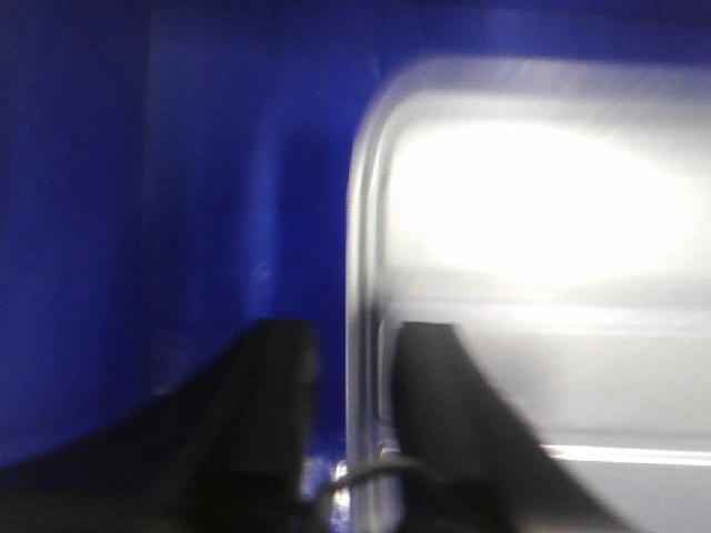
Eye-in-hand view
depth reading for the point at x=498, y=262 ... 6.5 inches.
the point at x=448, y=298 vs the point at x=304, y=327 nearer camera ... The point at x=304, y=327.
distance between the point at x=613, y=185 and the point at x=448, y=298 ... 2.4 inches.
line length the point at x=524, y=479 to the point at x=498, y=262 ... 4.2 inches.
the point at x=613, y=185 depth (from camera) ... 6.7 inches.
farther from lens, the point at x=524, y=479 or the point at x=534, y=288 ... The point at x=534, y=288.
